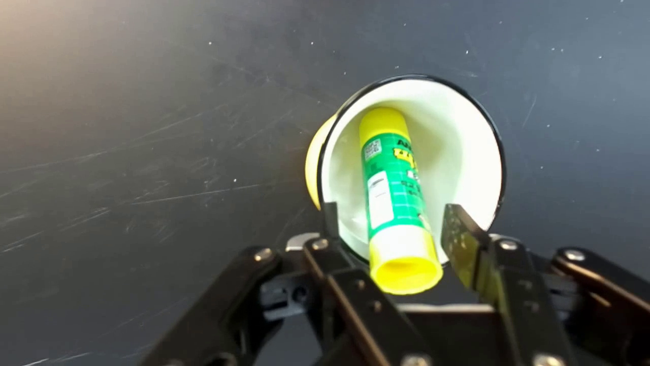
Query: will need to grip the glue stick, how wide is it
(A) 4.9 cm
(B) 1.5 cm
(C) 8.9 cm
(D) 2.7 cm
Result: D
